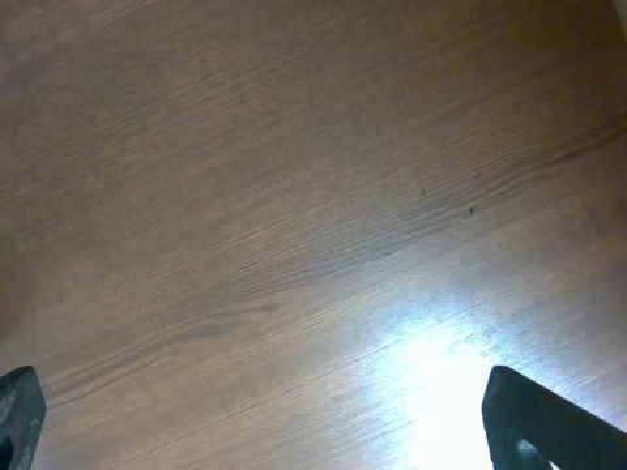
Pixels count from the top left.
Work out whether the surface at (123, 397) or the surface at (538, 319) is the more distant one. the surface at (538, 319)
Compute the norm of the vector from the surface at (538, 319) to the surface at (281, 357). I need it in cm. 23.8 centimetres
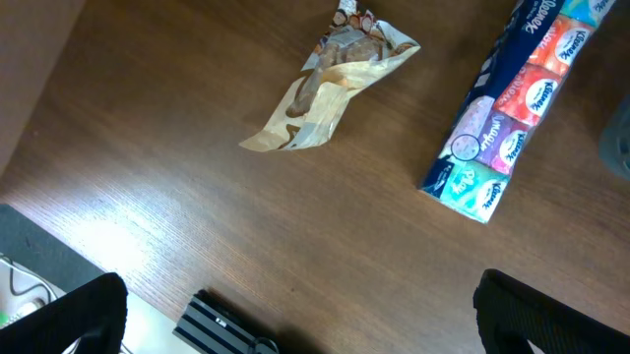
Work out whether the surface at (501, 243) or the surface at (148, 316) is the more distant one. the surface at (148, 316)
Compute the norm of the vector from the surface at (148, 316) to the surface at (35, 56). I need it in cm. 39.0 centimetres
